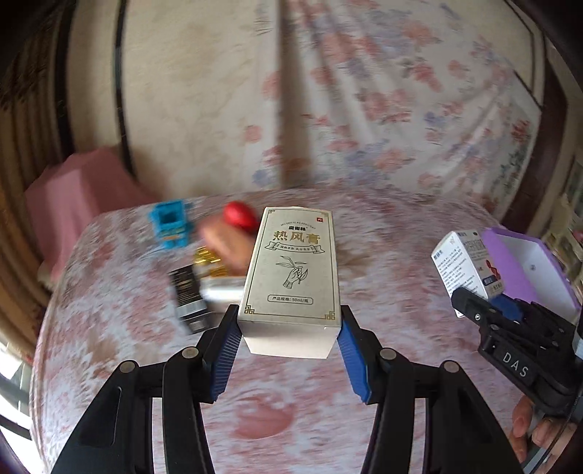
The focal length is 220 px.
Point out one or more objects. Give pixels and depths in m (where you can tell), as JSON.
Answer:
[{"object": "tall beige carton", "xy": [291, 269], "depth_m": 0.123}, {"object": "pink stool", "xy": [80, 189]}, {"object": "black box", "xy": [188, 291], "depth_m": 0.257}, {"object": "blue box", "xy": [169, 226], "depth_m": 0.333}]

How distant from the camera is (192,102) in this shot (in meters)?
0.569

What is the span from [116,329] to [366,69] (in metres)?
0.859

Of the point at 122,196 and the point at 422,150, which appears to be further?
the point at 422,150

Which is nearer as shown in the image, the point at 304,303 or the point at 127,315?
the point at 304,303

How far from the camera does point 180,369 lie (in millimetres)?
63

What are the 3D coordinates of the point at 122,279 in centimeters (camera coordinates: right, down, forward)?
(-27.8, 4.5, 30.2)

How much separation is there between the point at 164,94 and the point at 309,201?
609mm

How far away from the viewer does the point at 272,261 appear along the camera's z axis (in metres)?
0.126

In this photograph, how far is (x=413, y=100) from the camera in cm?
55.3

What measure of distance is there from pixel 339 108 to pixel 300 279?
665 mm

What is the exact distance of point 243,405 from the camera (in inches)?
7.92

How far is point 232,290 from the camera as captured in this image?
253 millimetres

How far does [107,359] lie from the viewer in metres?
0.205

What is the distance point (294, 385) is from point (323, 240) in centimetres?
17.9

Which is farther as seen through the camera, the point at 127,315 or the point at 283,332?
the point at 127,315

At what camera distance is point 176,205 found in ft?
1.121

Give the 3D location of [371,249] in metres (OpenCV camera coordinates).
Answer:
(0.155, -0.006, 0.394)
